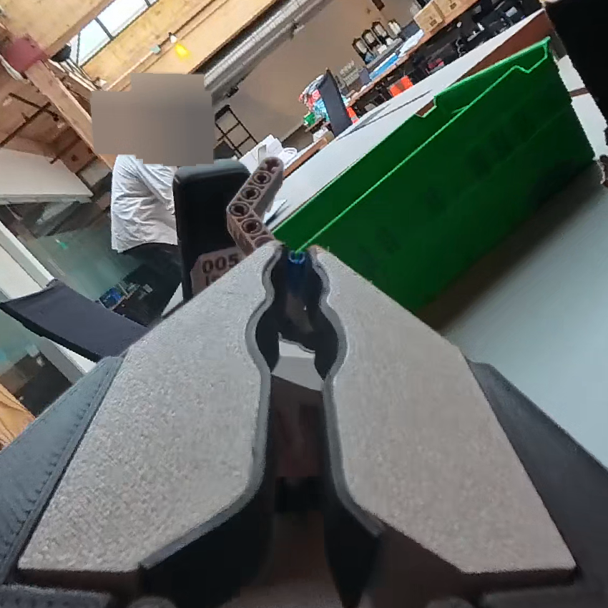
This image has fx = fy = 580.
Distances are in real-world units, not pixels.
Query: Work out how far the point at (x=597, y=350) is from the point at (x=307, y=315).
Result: My estimate is 20.4 centimetres.
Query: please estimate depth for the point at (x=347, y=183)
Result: The camera is 62.8 centimetres from the point at (x=347, y=183).
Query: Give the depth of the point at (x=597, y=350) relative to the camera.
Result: Looks like 27.9 centimetres.
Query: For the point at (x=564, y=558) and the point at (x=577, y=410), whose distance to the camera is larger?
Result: The point at (x=577, y=410) is deeper.
